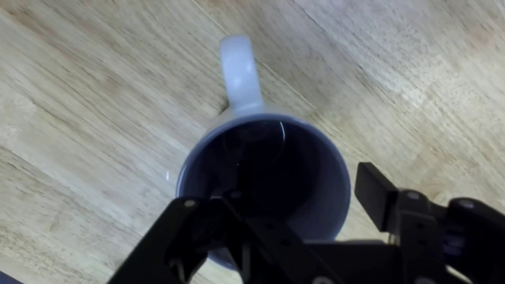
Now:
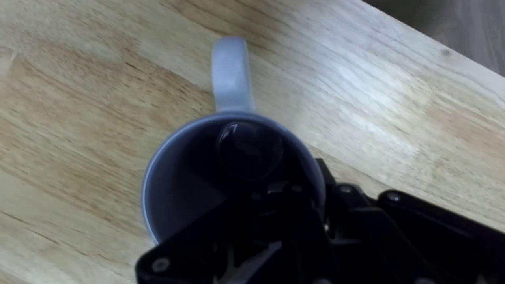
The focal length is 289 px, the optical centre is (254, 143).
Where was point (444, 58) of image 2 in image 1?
out of view
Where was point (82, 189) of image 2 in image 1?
out of view
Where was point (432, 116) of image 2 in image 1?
out of view
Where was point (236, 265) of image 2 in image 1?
on the gripper
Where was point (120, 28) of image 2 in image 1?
out of view
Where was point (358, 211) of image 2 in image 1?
on the gripper
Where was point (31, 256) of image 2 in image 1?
out of view
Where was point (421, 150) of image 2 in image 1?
out of view
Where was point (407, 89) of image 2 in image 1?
out of view
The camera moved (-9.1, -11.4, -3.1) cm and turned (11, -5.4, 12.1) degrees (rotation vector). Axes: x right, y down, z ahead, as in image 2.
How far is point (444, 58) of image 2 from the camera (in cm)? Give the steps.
In image 1: out of view, so can't triangulate
Depth by eye: about 26.9 cm
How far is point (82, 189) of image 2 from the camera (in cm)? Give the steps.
In image 1: out of view, so can't triangulate
Depth by eye: about 28.5 cm
